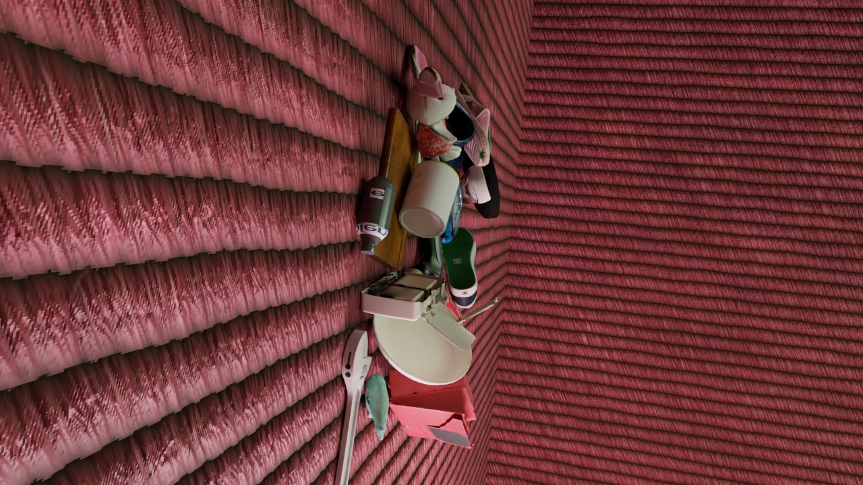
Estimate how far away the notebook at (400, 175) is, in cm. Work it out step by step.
Edge pixels: (404, 115), (385, 265)
Real span parallel to the image plane ~ 25.0 cm
Span in pixels = sqrt((404 - 385)**2 + (265 - 115)**2) = 151 px
Focal length ~ 620 px
Distance = focal length * real span / span in pixels = 620 * 25.0 / 151 = 102.6 cm
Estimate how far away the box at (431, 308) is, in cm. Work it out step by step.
Edge pixels: (361, 294), (475, 337)
Real span parallel to the image plane ~ 18.8 cm
Span in pixels = sqrt((475 - 361)**2 + (337 - 294)**2) = 122 px
Distance = focal length * real span / span in pixels = 620 * 18.8 / 122 = 95.5 cm
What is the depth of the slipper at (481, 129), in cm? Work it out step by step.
Edge pixels: (472, 96), (482, 166)
Real span parallel to the image plane ~ 15.2 cm
Span in pixels = sqrt((482 - 472)**2 + (166 - 96)**2) = 71 px
Distance = focal length * real span / span in pixels = 620 * 15.2 / 71 = 132.7 cm
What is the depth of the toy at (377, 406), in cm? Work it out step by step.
Edge pixels: (379, 374), (379, 439)
Real span parallel to the image plane ~ 10.0 cm
Span in pixels = 439 - 374 = 65 px
Distance = focal length * real span / span in pixels = 620 * 10.0 / 65 = 95.4 cm
